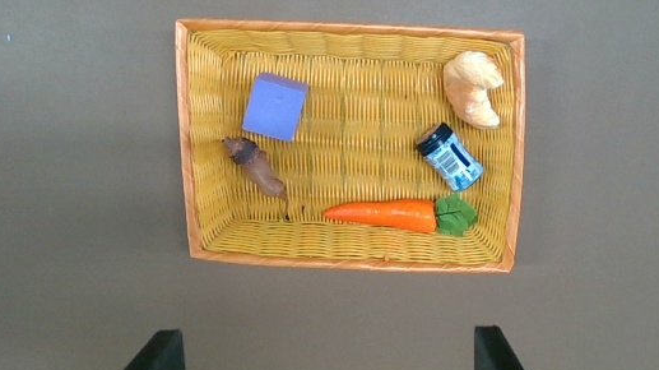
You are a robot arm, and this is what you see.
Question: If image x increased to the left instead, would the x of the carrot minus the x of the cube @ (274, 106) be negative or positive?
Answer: negative

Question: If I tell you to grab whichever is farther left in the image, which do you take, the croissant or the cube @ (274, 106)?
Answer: the cube

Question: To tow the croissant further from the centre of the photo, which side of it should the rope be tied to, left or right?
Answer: right

